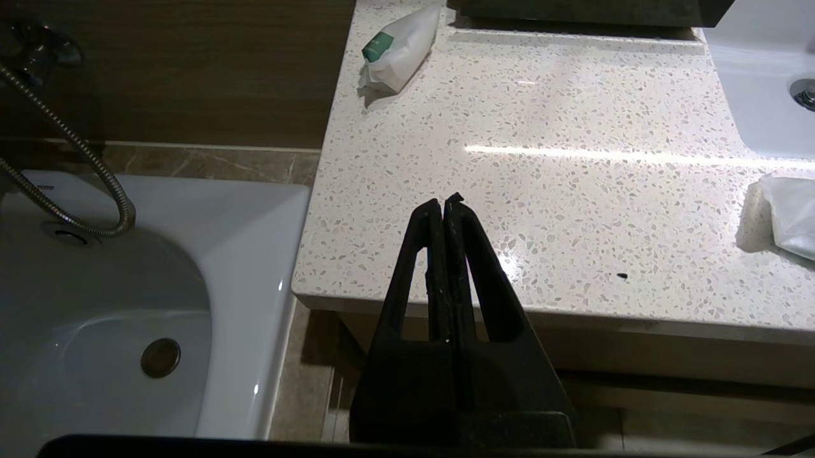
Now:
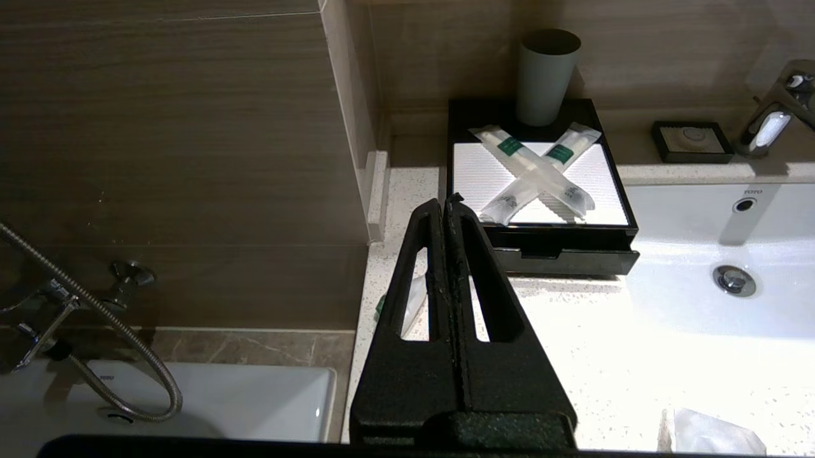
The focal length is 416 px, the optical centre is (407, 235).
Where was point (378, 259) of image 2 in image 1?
[368, 9]
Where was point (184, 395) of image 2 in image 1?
[138, 208]
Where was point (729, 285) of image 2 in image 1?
[810, 100]
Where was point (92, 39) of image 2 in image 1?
out of view
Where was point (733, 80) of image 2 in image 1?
out of view
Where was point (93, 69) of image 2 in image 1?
out of view
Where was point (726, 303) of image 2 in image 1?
[805, 119]
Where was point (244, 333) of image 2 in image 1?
[210, 150]
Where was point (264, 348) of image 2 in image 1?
[233, 166]
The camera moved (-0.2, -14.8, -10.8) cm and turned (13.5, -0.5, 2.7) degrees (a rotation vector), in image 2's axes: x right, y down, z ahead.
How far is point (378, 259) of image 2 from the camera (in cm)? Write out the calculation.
Match in image 1: (368, 9)
Lens distortion: small
With the camera's turn undone = (368, 9) rotated by (-13.5, 0.5, -2.7) degrees = (368, 125)
Shift in y = 125 − 259 = -134 px
Pixels from centre = 125 − 235 = -110 px
Depth = (focal length × move down − pixels from centre × move ahead) ÷ shift = (416 × (-14.8) − (-110) × (-10.8)) ÷ (-134) = (-6156.8 − 1188) ÷ (-134) = -7344.8 ÷ (-134) = 54.8 cm
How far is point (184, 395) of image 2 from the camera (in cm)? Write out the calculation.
Match in image 1: (138, 208)
Lens distortion: small
With the camera's turn undone = (138, 208) rotated by (-13.5, 0.5, -2.7) degrees = (140, 319)
Shift in y = 319 − 395 = -76 px
Pixels from centre = 319 − 235 = 84 px
Depth = (focal length × move down − pixels from centre × move ahead) ÷ shift = (416 × (-14.8) − 84 × (-10.8)) ÷ (-76) = (-6156.8 − (-907.2)) ÷ (-76) = -5249.6 ÷ (-76) = 69.1 cm
